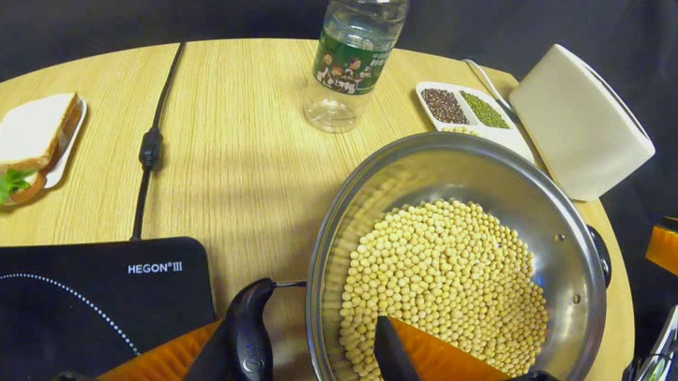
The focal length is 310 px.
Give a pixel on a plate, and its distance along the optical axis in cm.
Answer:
(63, 162), 18.2 cm

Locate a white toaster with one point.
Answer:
[580, 121]

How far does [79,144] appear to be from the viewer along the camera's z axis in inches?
8.25

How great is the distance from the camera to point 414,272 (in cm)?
21.3

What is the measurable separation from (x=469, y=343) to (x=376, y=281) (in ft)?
0.33

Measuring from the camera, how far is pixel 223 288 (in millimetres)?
184

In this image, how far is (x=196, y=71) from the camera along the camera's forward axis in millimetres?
306

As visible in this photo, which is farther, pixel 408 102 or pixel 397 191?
pixel 408 102

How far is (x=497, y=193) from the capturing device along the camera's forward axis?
0.25 metres

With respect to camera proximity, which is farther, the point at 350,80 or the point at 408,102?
the point at 408,102

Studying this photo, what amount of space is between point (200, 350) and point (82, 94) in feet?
1.18

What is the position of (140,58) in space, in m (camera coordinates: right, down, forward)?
(-0.260, -0.209, 0.302)

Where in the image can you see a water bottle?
(356,41)

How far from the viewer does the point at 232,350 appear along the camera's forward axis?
11.1 centimetres

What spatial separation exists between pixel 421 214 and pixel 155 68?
0.36m

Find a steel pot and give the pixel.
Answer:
(453, 172)

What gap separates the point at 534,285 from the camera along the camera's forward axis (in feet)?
0.76

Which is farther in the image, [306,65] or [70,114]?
[306,65]

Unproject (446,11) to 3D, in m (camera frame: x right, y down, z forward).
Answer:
(0.205, -0.361, 0.422)

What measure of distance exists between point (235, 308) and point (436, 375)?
0.09 meters

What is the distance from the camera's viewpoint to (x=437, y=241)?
0.23 metres

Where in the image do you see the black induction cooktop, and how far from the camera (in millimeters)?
(59, 299), 103 millimeters
